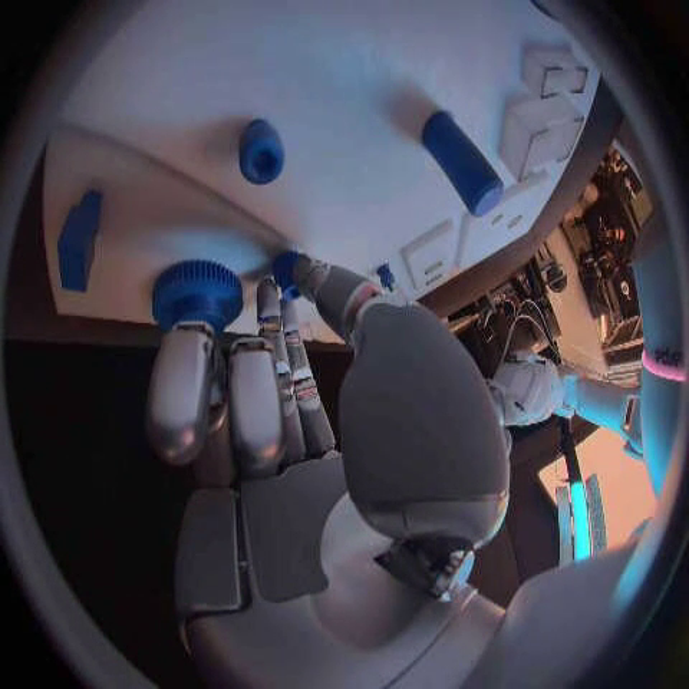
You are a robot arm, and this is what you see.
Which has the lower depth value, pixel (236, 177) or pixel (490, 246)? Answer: Pixel (236, 177).
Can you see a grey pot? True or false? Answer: False.
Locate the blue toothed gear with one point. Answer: (195, 292)
